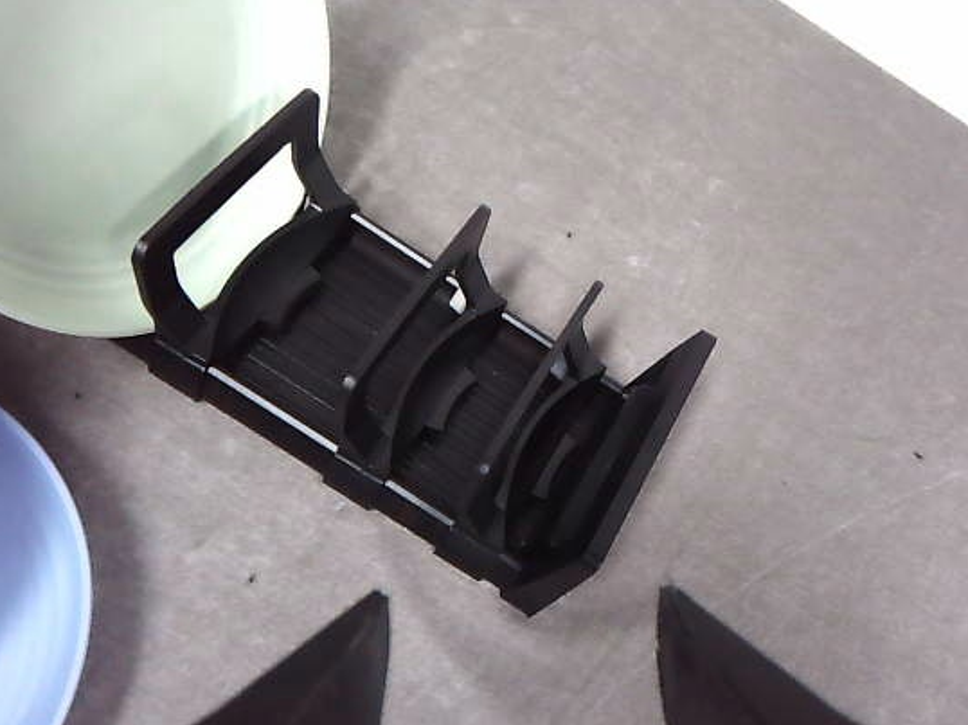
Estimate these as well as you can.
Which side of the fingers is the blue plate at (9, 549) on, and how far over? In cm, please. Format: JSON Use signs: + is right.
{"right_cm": -18.0}
